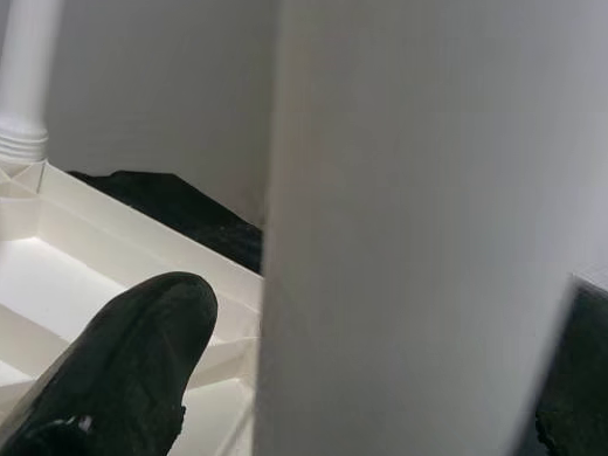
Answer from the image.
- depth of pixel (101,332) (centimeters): 7.1
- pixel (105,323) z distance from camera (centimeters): 7.3
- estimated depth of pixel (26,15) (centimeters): 33.3
